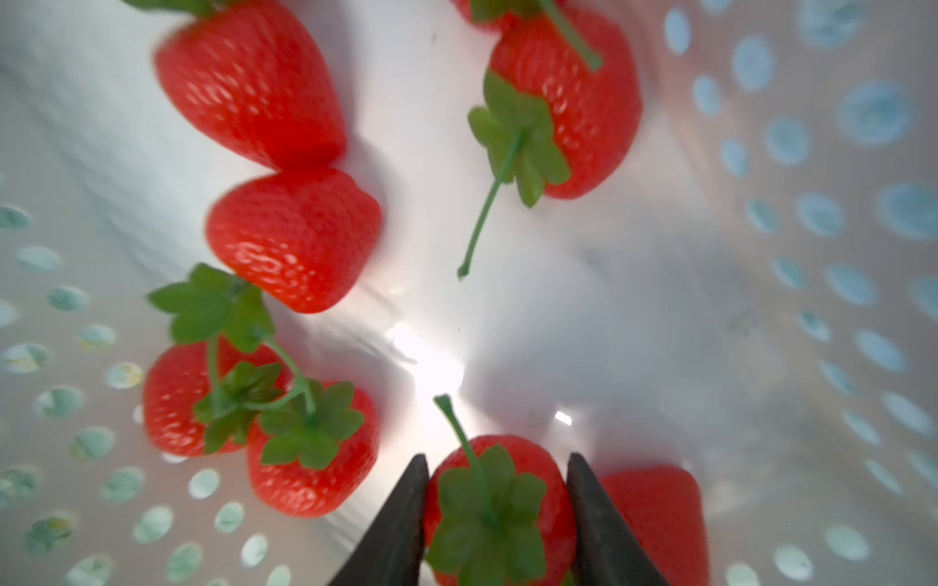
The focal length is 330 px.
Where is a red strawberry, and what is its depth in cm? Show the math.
Position in the image: (294, 228)
Endpoints: (258, 286), (331, 169)
Span in pixels = √((331 − 258)² + (286 − 169)²) = 138 px
Physical span ≈ 3.7 cm
Distance = focal length × physical span ÷ span in pixels = 330 × 3.7 ÷ 138 = 8.8 cm
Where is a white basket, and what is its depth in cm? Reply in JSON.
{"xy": [708, 308], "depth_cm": 10.4}
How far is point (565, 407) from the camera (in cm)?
11.7
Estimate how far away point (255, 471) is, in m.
0.098
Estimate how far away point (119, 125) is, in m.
0.112
